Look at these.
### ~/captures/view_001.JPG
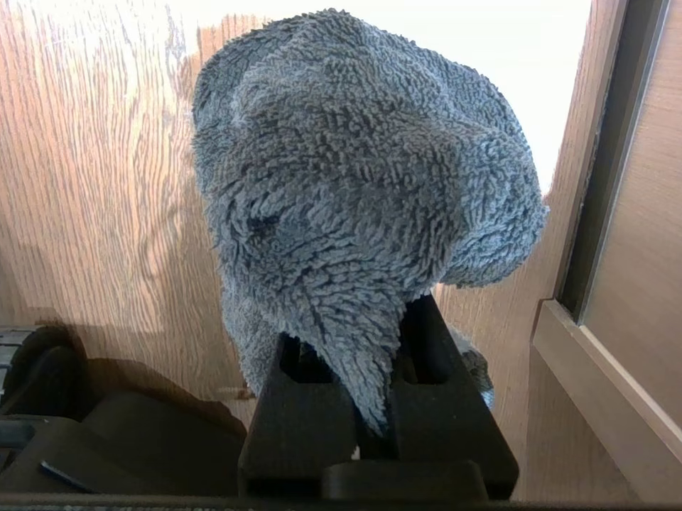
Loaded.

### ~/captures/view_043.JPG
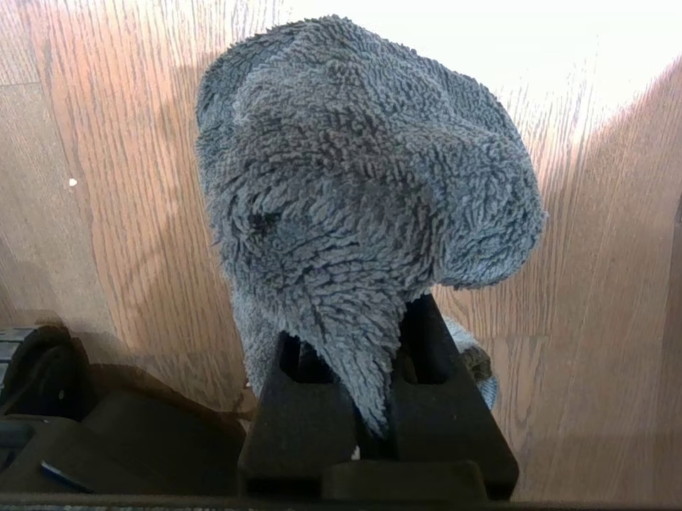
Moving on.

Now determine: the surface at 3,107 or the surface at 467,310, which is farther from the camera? It would be the surface at 467,310.
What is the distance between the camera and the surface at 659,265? About 51.6 cm.
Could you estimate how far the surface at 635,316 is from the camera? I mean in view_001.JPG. Depth: 39.3 cm.
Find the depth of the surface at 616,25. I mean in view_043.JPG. 41.8 cm from the camera.
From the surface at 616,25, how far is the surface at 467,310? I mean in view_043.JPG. I get 30.5 cm.
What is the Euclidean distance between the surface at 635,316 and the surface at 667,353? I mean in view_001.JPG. Looks like 4.1 cm.
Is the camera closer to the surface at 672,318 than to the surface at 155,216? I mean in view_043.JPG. no
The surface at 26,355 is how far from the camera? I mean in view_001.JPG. Estimated at 42.9 cm.
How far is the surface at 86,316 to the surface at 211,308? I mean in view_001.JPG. Approximately 14.6 cm.
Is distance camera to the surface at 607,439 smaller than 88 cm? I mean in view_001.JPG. yes
